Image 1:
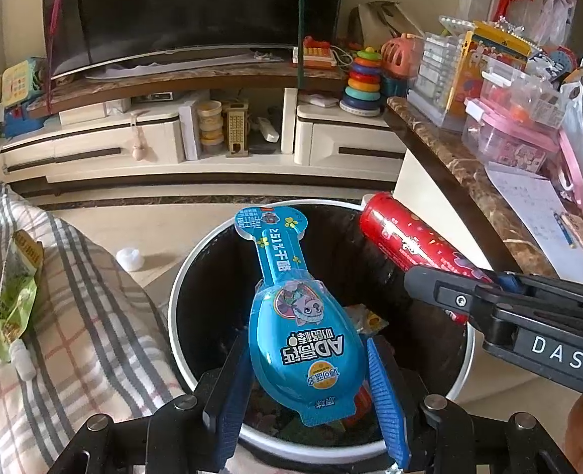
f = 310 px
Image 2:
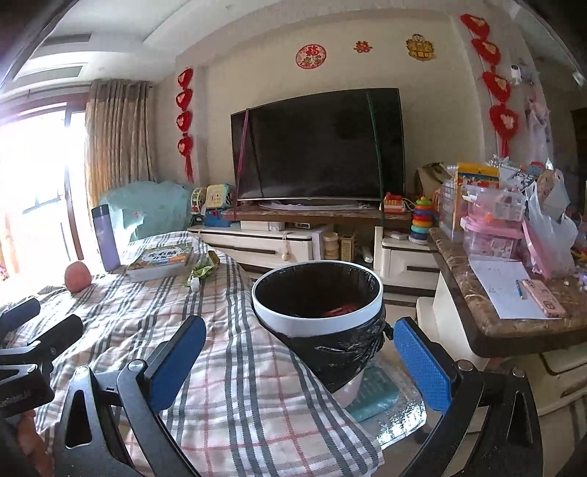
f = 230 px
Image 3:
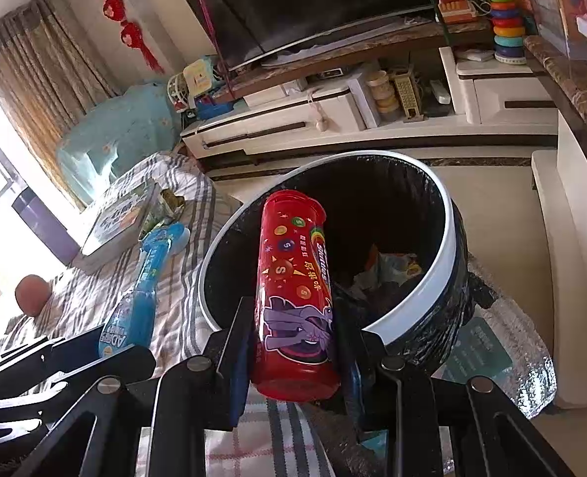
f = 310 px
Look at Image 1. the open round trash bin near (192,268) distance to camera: 203 millimeters.
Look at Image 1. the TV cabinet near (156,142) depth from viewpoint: 986 millimeters.
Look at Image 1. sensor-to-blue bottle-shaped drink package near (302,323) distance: 108 millimeters.
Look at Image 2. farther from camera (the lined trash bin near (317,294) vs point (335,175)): Point (335,175).
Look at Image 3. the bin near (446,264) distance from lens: 154 millimeters.
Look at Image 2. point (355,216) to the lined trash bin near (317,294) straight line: 832 millimeters.
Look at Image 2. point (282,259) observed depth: 1410 millimeters.
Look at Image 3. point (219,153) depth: 1621 millimeters.
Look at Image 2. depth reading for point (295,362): 234 millimeters.
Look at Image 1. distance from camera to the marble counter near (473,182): 431 millimeters.
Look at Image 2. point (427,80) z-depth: 968 millimeters.
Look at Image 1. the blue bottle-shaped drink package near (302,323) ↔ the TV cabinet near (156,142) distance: 1067 millimeters.
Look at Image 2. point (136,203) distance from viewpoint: 1586 millimeters.
